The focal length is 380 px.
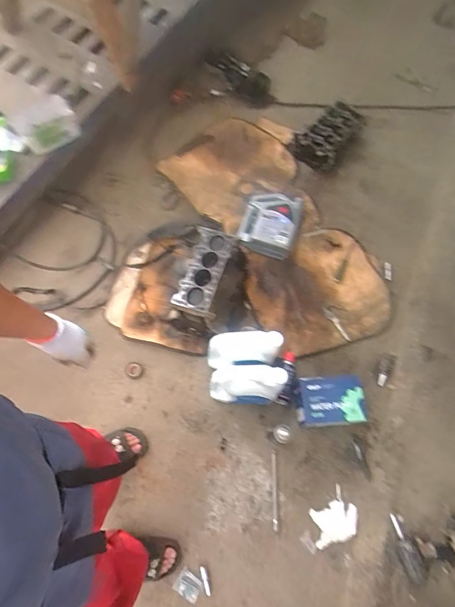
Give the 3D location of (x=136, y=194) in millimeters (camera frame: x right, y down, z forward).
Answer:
(-427, -509, 1753)

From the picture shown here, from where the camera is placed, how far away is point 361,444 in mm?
1331

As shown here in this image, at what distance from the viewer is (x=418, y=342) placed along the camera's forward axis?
1.454 m

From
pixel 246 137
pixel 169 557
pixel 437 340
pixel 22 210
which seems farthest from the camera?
pixel 246 137

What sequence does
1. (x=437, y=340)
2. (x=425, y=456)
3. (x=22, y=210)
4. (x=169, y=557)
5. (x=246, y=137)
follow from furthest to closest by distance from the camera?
1. (x=246, y=137)
2. (x=22, y=210)
3. (x=437, y=340)
4. (x=425, y=456)
5. (x=169, y=557)

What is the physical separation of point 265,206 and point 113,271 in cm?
70.9

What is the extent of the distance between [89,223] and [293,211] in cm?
90.1

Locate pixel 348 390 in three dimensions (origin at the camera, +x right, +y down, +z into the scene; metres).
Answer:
(0.416, 0.299, 1.298)

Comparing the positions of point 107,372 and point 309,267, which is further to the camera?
point 309,267

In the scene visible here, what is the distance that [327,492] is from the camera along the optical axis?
4.220ft

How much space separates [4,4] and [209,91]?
994mm

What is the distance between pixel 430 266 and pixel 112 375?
4.395 ft

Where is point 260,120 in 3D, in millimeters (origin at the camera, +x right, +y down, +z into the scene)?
(167, -927, 1906)

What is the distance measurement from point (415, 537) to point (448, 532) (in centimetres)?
10.0

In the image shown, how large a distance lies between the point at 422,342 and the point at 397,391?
21.6 cm

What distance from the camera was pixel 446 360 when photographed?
1423 millimetres

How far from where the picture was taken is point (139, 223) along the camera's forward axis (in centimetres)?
168.1

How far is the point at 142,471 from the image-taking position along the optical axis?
127.1cm

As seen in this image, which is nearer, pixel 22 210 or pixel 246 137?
pixel 22 210

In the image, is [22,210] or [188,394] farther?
[22,210]

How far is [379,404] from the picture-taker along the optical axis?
140.1cm

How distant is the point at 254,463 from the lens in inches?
51.85

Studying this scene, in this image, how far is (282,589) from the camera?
118.8 centimetres
